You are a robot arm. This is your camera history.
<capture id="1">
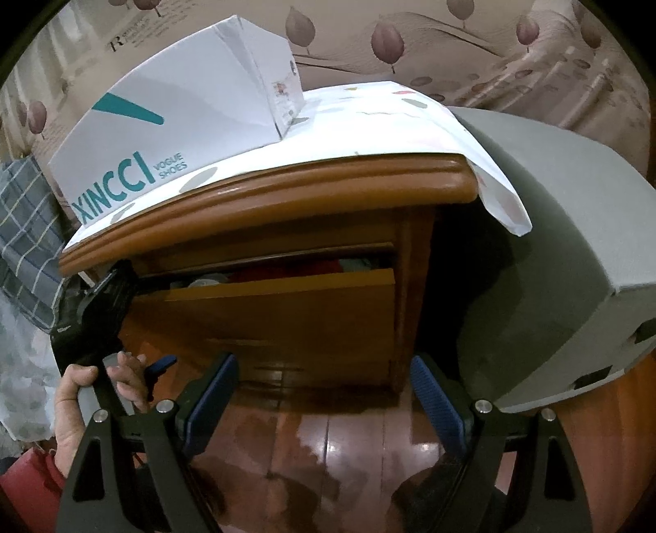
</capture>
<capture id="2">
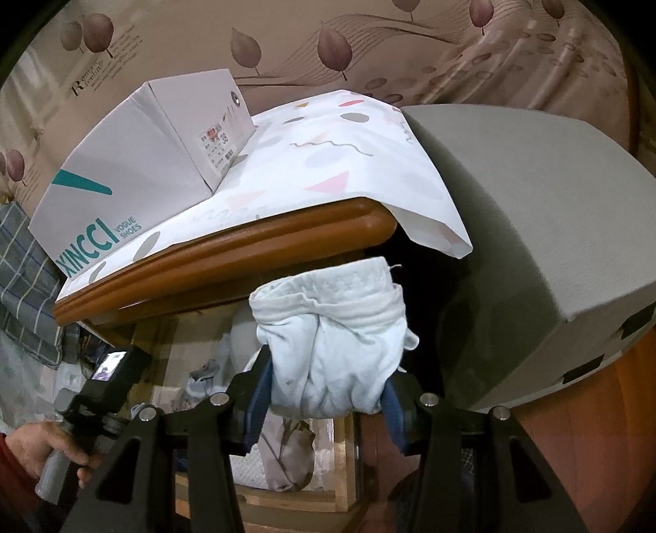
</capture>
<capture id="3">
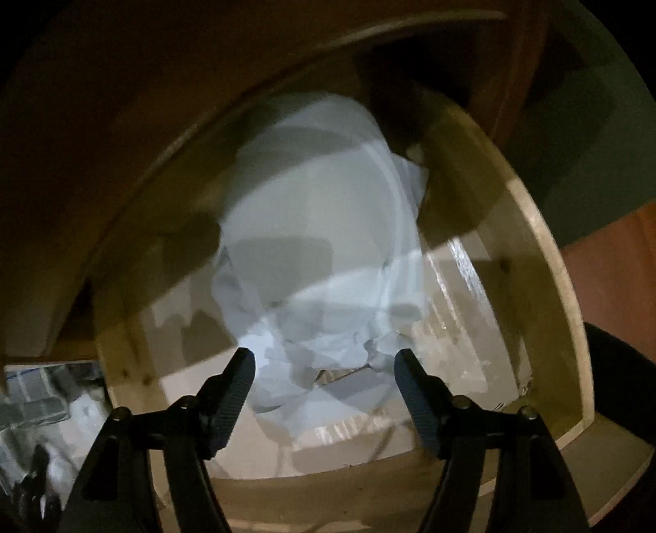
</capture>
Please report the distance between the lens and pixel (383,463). 15.0 centimetres
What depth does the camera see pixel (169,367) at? 22.4 centimetres
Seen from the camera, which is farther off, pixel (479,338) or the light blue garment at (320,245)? Pixel (479,338)
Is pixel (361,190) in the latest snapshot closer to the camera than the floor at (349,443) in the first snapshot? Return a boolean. True
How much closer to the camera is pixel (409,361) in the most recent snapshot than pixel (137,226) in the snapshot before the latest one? 8.4 centimetres
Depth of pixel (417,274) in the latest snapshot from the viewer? 14.0 centimetres
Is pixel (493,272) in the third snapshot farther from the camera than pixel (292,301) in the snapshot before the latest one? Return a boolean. True
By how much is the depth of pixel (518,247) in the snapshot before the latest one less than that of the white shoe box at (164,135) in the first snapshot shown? 3.2 centimetres
